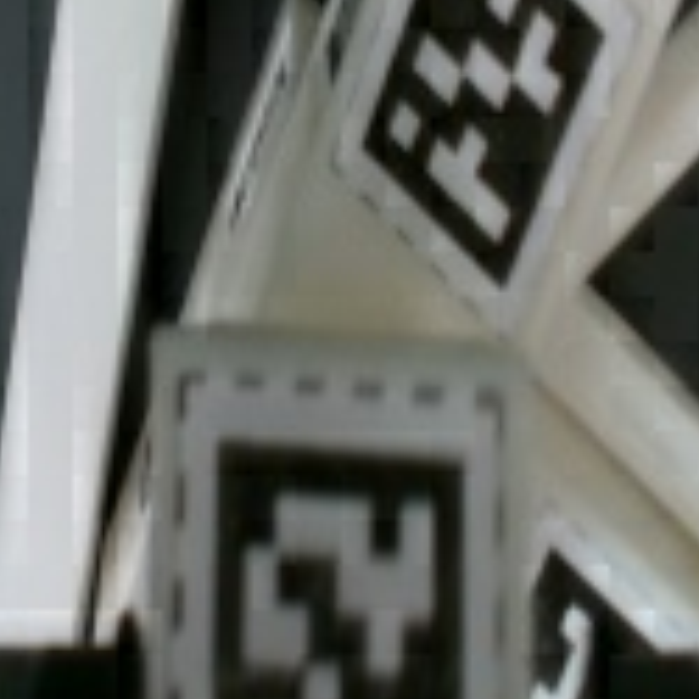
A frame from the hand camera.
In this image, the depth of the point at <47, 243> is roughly 171 mm.
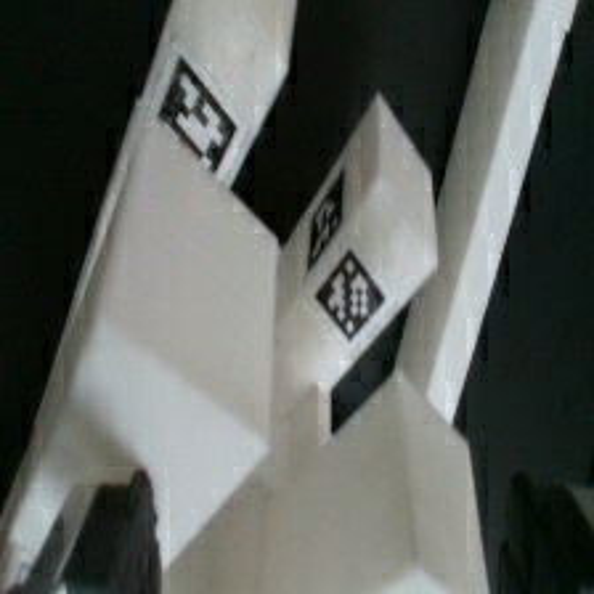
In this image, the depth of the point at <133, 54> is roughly 173 mm.
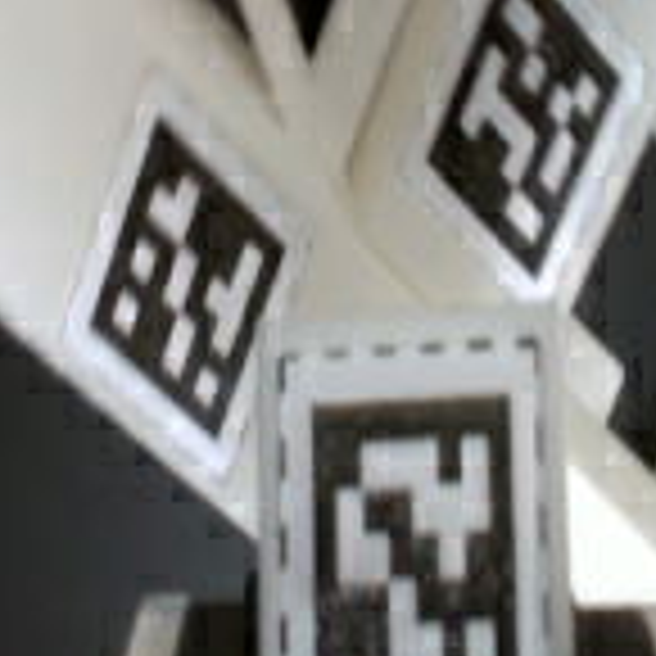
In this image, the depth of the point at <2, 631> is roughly 224 mm.
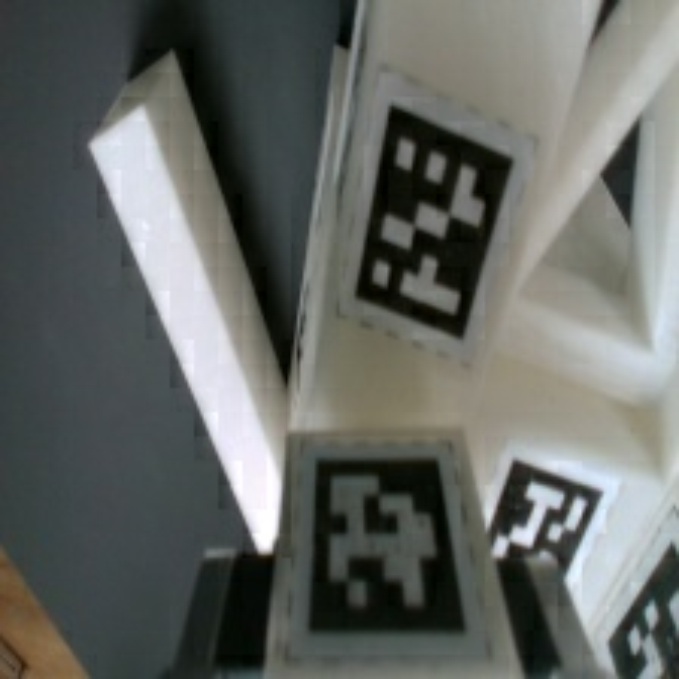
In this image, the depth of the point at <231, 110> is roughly 178 mm.
